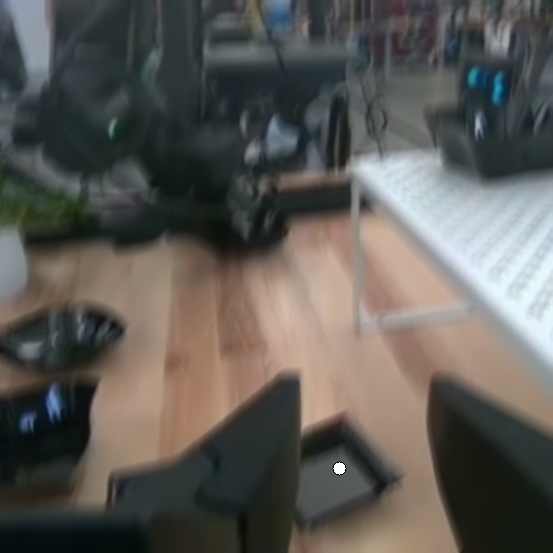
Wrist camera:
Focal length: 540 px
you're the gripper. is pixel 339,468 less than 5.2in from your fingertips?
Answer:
No.
